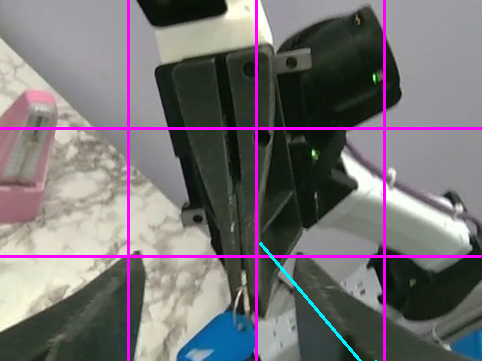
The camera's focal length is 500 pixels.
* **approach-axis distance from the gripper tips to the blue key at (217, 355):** 6 millimeters
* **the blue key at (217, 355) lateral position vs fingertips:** 3 millimeters left
